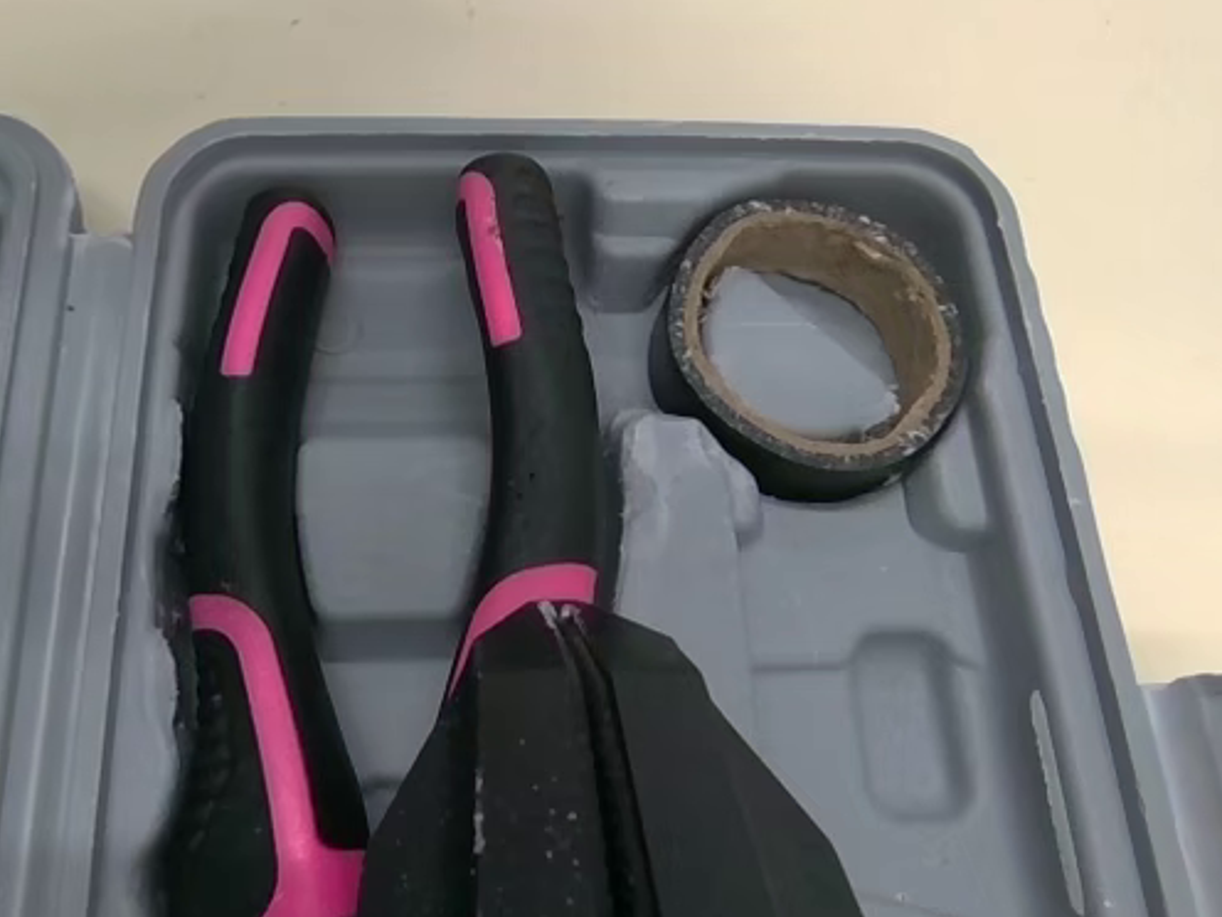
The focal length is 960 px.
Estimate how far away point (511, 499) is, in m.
0.11
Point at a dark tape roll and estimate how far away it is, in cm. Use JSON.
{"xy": [826, 245], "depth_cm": 13.4}
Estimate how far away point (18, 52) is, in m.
0.16
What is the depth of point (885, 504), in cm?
12.7
